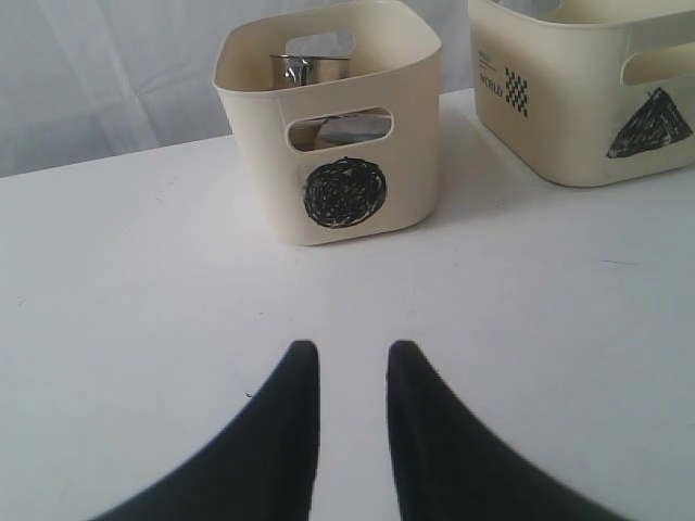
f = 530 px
The estimated depth of the spot at column 115, row 205 from the camera is 61.7 cm.
The spot at column 64, row 255 sits 54.5 cm from the camera.
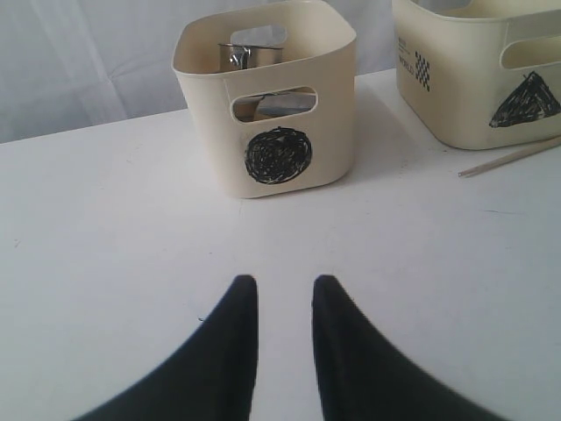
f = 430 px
The estimated depth of the spot at column 192, row 138 from the camera is 62.8 cm.
The spot at column 428, row 17 sits 45.6 cm from the camera.
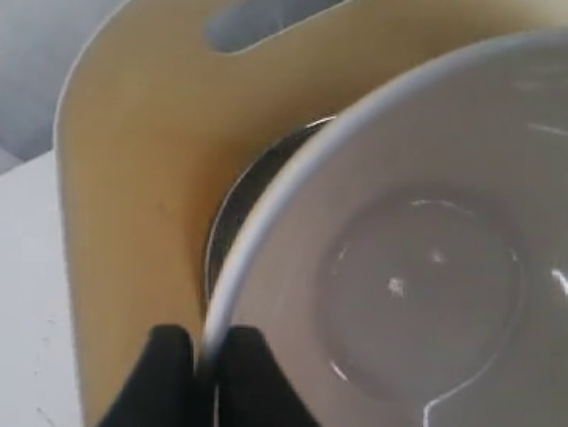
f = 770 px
The estimated depth of the spot at column 362, row 337 from the camera is 16.3 cm.
The spot at column 356, row 207 sits 15.4 cm from the camera.
